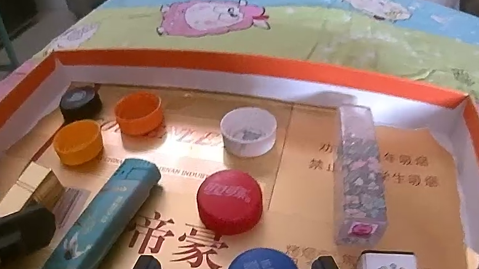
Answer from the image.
Should someone behind the camera, looking the same way, grab the teal lighter with their right or left hand to avoid reaching across their body?
A. right B. left
-> B.
To slide the teal lighter toward the centre of the photo, which side of it should I push, left or right?
A. right B. left
-> B.
Which of the red cap at column 228, row 196 or the teal lighter leaves more empty space between itself and the top of the image?
A. the red cap B. the teal lighter
-> B.
